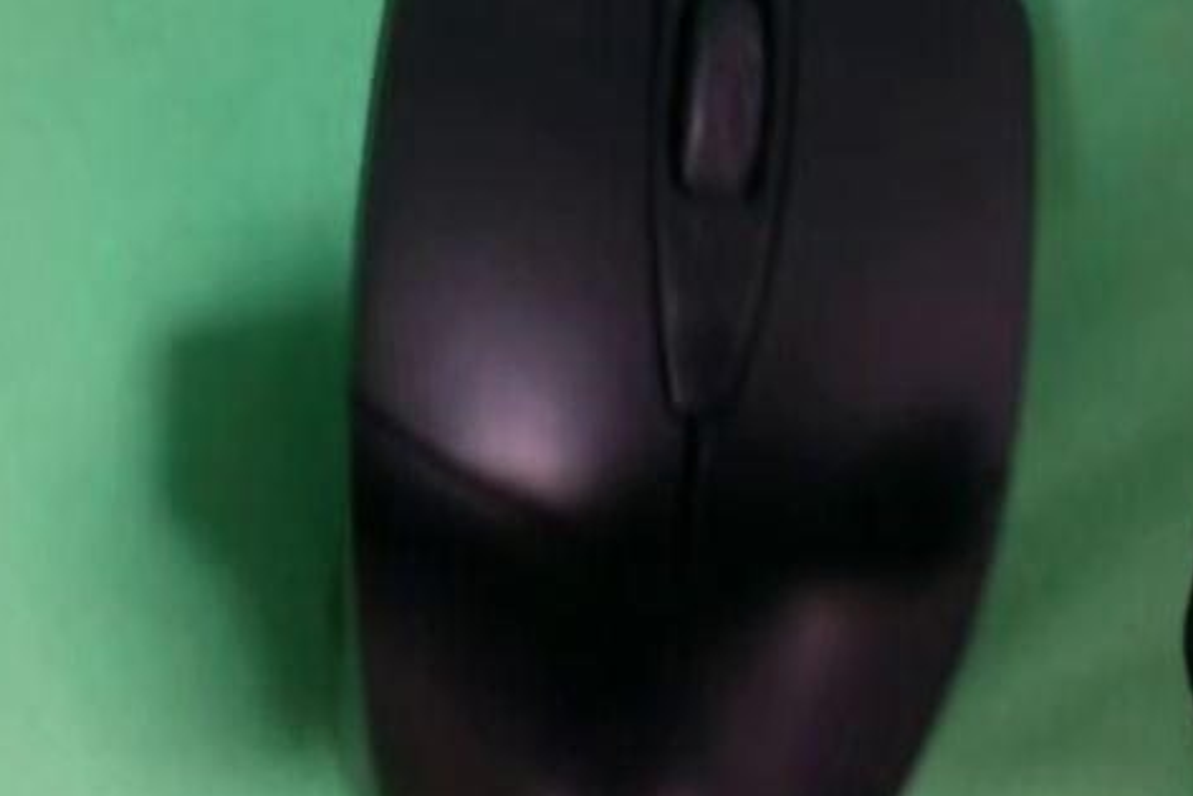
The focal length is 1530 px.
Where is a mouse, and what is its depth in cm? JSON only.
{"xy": [693, 251], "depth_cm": 13.2}
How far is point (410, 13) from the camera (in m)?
0.138
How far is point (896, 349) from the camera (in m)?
0.133
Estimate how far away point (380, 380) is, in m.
0.134
